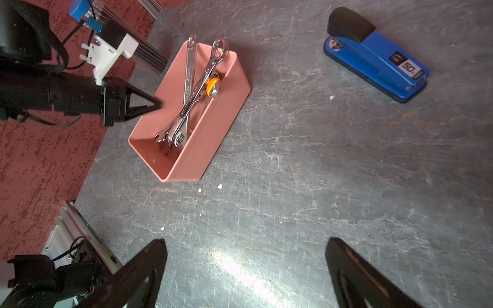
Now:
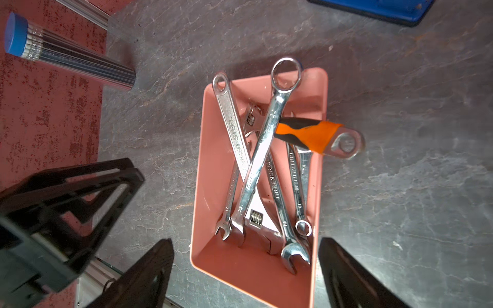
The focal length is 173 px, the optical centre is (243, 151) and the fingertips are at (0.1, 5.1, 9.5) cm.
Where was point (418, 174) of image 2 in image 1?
[373, 230]
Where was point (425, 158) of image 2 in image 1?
[382, 218]
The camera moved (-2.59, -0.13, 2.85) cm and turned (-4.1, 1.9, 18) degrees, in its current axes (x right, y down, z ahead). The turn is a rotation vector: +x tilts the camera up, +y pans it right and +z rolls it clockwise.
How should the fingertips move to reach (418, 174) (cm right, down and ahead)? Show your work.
In image 1: (373, 230)
Lens distortion: small
Corrected for the turn = (373, 230) rotated by (4.1, -1.9, -18) degrees = (377, 173)
Shift in x = 377 - 418 = -41 px
Pixels from centre = 377 - 243 = 134 px
Depth = (focal length · move right - pixels from centre · move ahead) / shift = (173 · (-2.59) - 134 · 2.85) / (-41) = (-448.07 - 381.9) / (-41) = -829.97 / (-41) = 20.2 cm
Right of the camera ≈ 20.6 cm
Down from the camera ≈ 2.5 cm
From the fingertips = (right, down, depth) - fingertips = (20.6, 2.5, 20.2) - (0.1, 5.1, 9.5) = (20.5, -2.6, 10.7) cm
Between the fingers? no
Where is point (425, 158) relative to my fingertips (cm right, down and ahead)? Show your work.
In image 1: (382, 218)
Lens distortion: small
Corrected for the turn = (382, 218) rotated by (4.1, -1.9, -18) degrees = (382, 160)
Shift in x = 382 - 425 = -43 px
Pixels from centre = 382 - 243 = 139 px
Depth = (focal length · move right - pixels from centre · move ahead) / shift = (173 · (-2.59) - 139 · 2.85) / (-43) = (-448.07 - 396.15) / (-43) = -844.22 / (-43) = 19.6 cm
Right of the camera = (x - centre x) · depth / focal length = (425 - 243) · 19.6 / 173 = 20.6 cm
Down from the camera = (y - centre y) · depth / focal length = (158 - 151) · 19.6 / 173 = 0.8 cm
From the fingertips = (right, down, depth) - fingertips = (20.6, 0.8, 19.6) - (0.1, 5.1, 9.5) = (20.5, -4.3, 10.1) cm
Between the fingers? no
